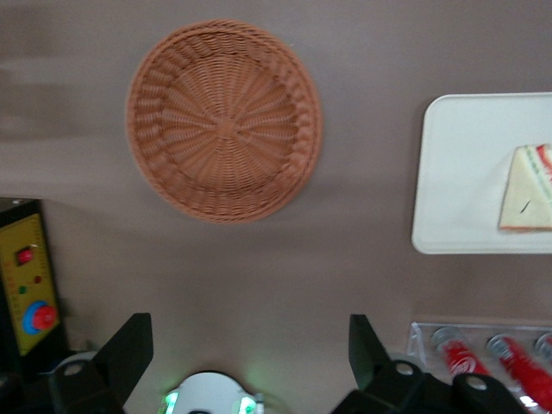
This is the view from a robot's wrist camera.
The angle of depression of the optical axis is 73°.
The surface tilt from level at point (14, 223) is 87°.
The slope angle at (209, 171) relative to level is 1°.
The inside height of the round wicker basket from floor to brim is 4.7 centimetres.
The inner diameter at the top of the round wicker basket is 27.5 centimetres.
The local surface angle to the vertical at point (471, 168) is 90°.
